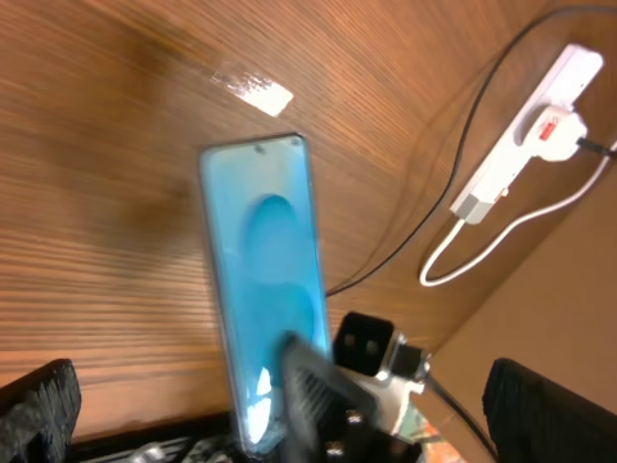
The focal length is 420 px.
true distance the surface at x=46, y=22 to the surface at x=246, y=86: 10.6 cm.
camera range to the surface at x=246, y=86: 24.6 cm.
camera depth of the surface at x=19, y=181: 20.2 cm.
